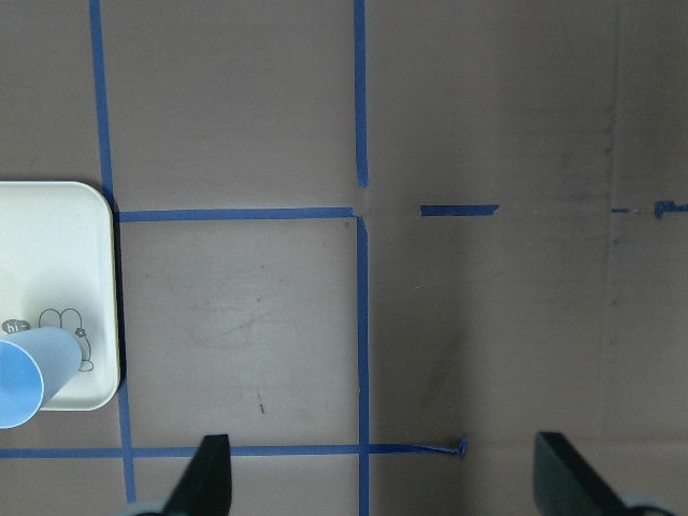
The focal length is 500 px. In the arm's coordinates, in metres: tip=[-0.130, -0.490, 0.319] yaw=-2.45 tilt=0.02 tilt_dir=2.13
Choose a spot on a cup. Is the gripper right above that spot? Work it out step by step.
Cup: pixel (39, 359)
Spot straight below the gripper: (360, 276)
Gap right in the image ≈ -0.271 m
Gap up in the image ≈ -0.054 m
Image right, in the arm's axes = (cos(yaw), sin(yaw)) = (cos(-2.45), sin(-2.45)) = (-0.770, -0.638)
Image up, in the arm's axes = (-sin(yaw), cos(yaw)) = (0.638, -0.770)
Move = gap right · image right + gap up · image up = -0.271 · (-0.770, -0.638) + (-0.054) · (0.638, -0.770) = (0.174, 0.214) m
Goal = tip + move = (-0.130, -0.490) + (0.174, 0.214) = (0.044, -0.276) m
Length of the move = √(0.174² + 0.214²) = 0.276 m
Lined up (within 0.02 m)? 0.276 ≥ 0.02, so no
